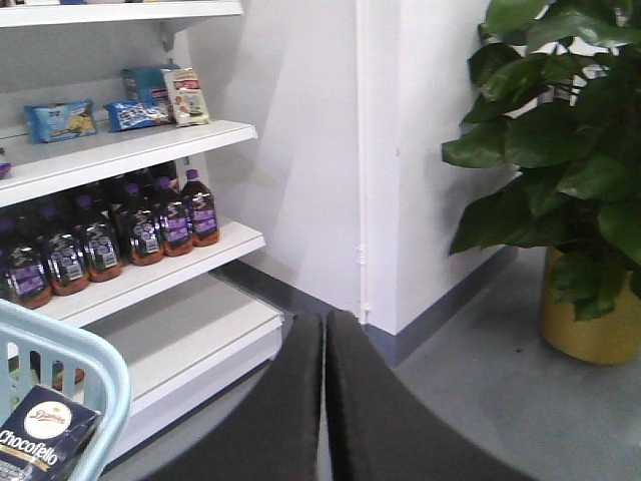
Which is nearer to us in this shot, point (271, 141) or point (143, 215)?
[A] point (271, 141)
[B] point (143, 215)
B
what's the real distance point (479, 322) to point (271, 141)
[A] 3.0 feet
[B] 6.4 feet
A
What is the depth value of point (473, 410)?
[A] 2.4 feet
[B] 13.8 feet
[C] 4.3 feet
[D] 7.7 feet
C
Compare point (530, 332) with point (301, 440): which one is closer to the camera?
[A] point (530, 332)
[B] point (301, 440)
B
